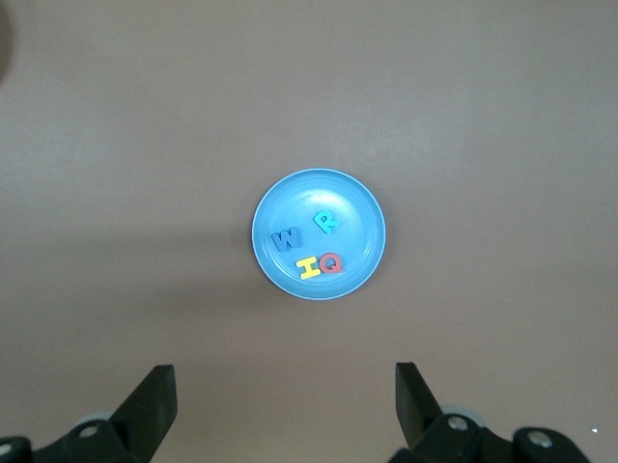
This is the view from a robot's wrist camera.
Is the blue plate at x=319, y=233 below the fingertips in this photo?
no
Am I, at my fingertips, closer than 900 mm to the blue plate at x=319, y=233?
yes
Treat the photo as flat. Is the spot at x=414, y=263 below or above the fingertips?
above
